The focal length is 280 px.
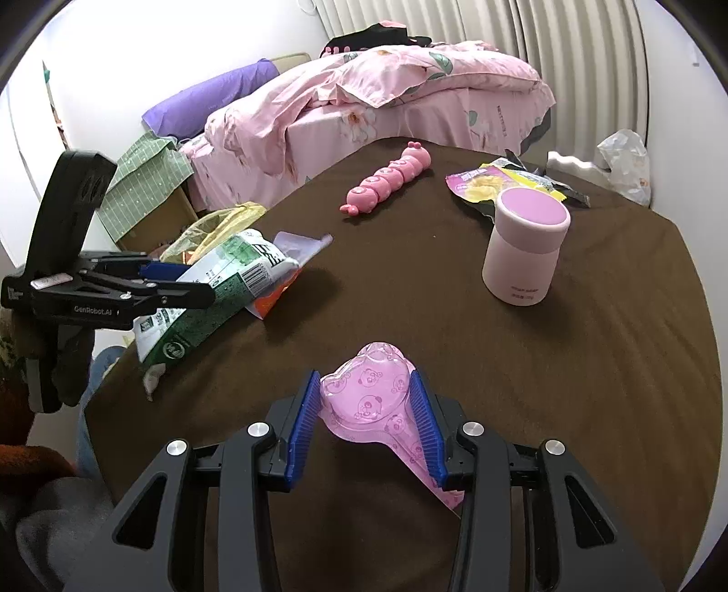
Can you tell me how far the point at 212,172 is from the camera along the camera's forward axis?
3.801 ft

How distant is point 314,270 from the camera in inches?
9.12

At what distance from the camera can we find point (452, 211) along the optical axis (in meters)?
0.256

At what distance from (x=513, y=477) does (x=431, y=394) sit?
0.045 m

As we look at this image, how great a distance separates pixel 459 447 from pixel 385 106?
0.515 metres

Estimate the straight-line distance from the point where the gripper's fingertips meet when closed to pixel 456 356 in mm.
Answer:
62

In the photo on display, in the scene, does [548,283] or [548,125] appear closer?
[548,283]

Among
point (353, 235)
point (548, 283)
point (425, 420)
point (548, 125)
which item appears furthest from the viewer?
point (548, 125)

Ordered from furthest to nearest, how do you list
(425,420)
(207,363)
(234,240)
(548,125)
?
(548,125) → (234,240) → (207,363) → (425,420)

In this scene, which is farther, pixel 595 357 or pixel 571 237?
pixel 571 237

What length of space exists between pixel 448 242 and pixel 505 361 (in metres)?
0.116

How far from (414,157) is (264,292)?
23.7cm

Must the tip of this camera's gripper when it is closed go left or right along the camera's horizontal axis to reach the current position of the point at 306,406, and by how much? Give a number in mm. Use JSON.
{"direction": "left", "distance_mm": 22}

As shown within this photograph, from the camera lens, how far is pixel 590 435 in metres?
0.106

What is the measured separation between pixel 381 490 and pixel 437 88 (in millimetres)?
570

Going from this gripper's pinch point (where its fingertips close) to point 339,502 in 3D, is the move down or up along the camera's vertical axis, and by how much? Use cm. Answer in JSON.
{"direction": "down", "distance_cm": 6.2}

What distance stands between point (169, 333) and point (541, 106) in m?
1.449

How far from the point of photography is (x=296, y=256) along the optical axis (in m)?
0.208

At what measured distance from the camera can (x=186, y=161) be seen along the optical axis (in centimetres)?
125.8

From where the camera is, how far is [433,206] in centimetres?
26.5

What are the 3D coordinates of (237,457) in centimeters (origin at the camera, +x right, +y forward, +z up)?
(-3.5, 6.3, -4.1)

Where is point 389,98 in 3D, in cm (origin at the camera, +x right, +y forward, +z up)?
(4.0, 35.2, 32.6)

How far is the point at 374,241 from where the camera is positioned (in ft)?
0.798

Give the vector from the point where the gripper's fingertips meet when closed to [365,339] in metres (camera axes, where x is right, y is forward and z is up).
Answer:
(0.000, 0.050, 0.015)

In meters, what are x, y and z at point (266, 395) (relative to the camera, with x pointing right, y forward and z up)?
(-0.062, 0.163, -0.056)

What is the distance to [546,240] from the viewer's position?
0.133 metres
